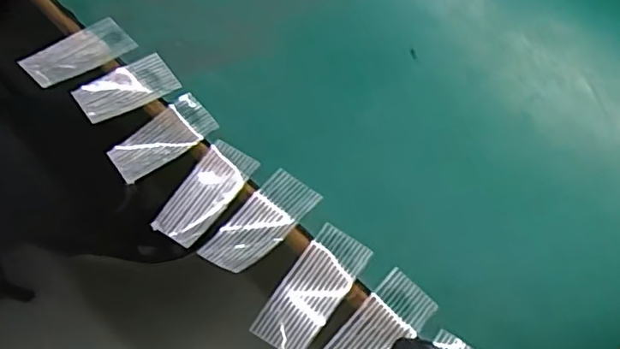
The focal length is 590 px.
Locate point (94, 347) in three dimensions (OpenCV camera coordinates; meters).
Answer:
(-0.468, 0.377, 1.271)

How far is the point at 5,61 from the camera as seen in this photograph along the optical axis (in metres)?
0.568

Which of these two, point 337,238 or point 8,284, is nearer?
point 337,238

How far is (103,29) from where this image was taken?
0.249m

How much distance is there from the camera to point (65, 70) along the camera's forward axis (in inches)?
9.41

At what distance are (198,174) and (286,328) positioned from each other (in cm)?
7.0

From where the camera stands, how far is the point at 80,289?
0.947 m

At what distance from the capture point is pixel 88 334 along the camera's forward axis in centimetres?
124.6

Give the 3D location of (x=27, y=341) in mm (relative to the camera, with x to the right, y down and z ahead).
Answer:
(-527, 312, 1092)

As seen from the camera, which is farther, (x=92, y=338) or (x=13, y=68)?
(x=92, y=338)

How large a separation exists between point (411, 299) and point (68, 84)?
0.159 metres

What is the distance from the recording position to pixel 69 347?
1.210m

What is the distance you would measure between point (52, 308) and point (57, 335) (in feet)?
0.363

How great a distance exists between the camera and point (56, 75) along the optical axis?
0.772 ft

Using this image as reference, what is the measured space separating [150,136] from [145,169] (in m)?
0.014

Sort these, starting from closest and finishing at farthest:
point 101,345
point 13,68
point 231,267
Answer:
point 231,267, point 13,68, point 101,345

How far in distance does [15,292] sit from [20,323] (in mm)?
139

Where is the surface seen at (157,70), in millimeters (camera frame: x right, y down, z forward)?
(-64, -44, 245)

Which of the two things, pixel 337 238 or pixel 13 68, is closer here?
pixel 337 238

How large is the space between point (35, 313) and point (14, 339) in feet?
0.209

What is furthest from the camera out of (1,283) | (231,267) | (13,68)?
(1,283)

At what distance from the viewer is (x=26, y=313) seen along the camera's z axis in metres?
1.081

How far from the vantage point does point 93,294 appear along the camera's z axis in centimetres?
94.6
